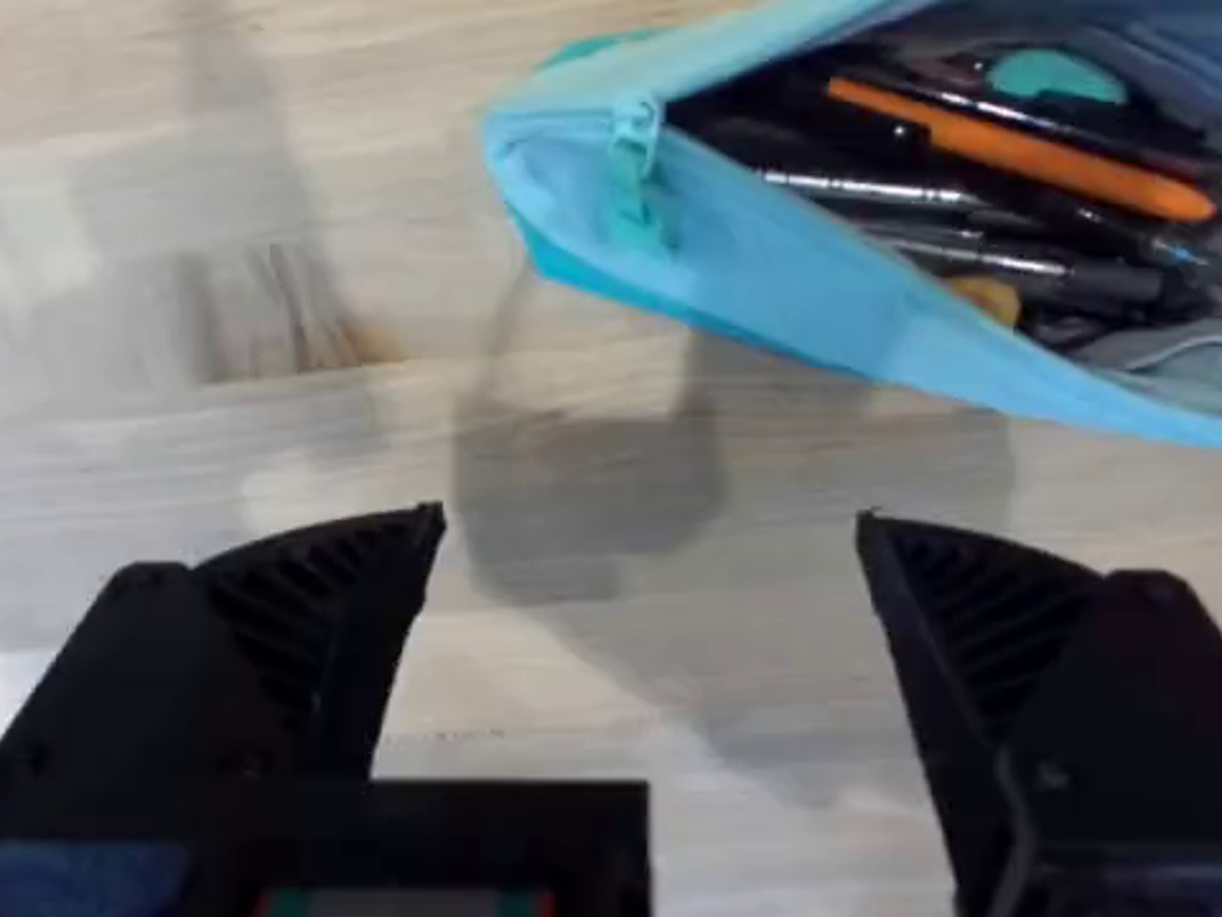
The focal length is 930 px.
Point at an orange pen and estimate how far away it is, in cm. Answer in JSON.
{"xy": [978, 141], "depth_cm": 25.3}
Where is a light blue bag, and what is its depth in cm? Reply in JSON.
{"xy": [658, 227], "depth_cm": 23.4}
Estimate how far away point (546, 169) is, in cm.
24.5
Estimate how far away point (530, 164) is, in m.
0.251
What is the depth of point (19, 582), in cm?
35.1
